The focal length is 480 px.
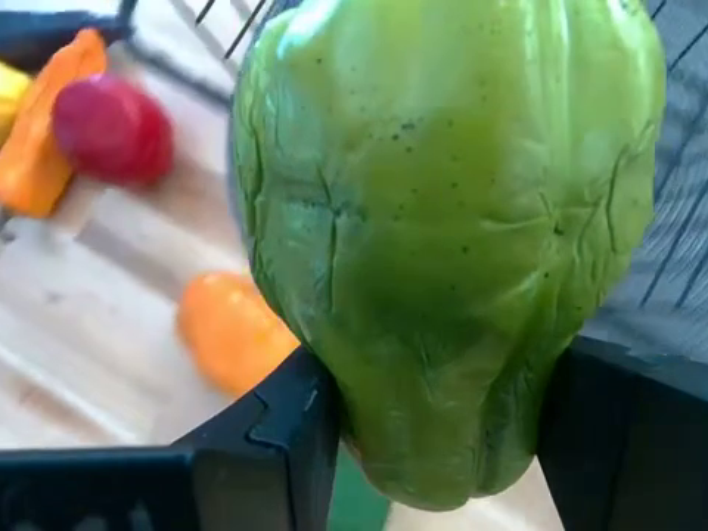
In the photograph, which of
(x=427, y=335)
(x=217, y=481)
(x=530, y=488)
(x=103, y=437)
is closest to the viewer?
(x=217, y=481)

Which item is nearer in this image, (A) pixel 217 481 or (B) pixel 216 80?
(A) pixel 217 481

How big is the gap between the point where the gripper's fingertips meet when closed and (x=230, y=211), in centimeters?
23.6

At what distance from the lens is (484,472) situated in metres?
0.087

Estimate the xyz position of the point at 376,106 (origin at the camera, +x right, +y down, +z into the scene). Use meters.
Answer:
(0.003, -0.020, 0.061)

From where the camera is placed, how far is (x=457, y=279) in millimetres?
65

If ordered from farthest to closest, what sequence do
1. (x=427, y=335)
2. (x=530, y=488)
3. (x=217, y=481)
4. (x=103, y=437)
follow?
1. (x=103, y=437)
2. (x=530, y=488)
3. (x=427, y=335)
4. (x=217, y=481)

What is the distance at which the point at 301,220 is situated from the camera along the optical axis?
0.069 metres

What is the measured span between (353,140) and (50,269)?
33.2cm

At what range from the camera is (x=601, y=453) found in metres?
0.065

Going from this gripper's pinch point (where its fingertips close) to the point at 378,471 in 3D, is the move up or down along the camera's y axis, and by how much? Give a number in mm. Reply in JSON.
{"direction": "down", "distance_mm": 20}

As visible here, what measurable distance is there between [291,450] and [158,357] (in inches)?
10.77

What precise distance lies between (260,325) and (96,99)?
16.6 centimetres

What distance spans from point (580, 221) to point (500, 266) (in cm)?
1.3

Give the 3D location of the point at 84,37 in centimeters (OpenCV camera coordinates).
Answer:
(-17.2, -14.6, 31.4)

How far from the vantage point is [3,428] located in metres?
0.314

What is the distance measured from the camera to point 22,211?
12.22 inches

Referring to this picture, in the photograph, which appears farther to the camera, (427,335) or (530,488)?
(530,488)

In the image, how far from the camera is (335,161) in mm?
64

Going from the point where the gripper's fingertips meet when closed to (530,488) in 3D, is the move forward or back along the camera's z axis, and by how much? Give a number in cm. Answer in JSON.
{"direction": "forward", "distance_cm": 16.6}

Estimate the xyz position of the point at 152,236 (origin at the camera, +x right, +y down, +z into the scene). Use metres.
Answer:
(-0.132, -0.019, 0.321)

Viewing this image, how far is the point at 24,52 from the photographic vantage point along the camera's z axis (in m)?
0.320

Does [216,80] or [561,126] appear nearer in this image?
[561,126]

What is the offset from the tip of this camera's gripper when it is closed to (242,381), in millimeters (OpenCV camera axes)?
(-74, 41, 142)

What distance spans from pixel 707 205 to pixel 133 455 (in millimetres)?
344

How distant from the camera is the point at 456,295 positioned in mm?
66
